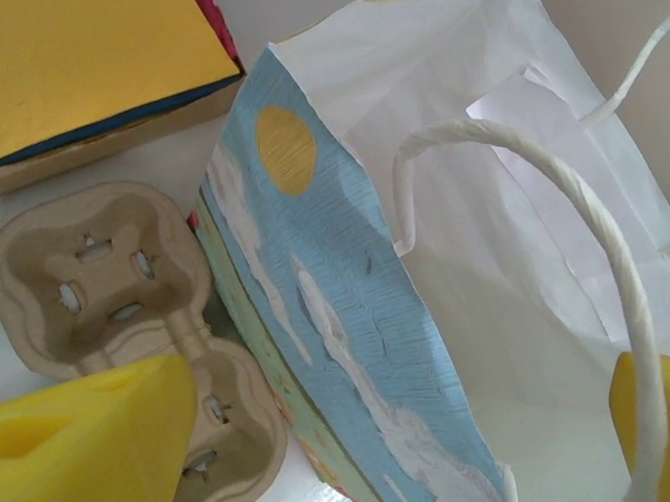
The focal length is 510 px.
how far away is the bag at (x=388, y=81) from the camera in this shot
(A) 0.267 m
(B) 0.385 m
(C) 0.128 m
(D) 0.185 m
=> (A)
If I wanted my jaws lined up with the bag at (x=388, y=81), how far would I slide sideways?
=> Left by 0.006 m.
